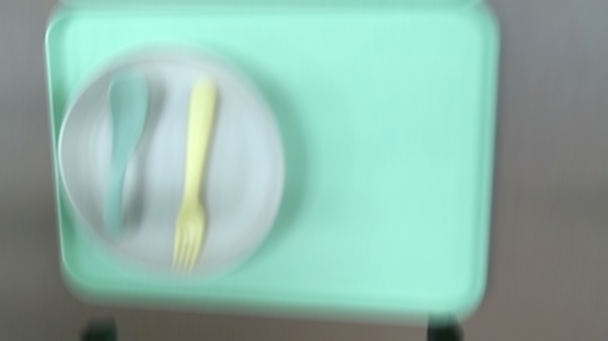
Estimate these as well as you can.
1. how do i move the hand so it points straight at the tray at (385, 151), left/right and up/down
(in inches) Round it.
Jog 3 inches right and 1 inch up.
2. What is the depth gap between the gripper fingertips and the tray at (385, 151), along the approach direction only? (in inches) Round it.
Around 11 inches forward.
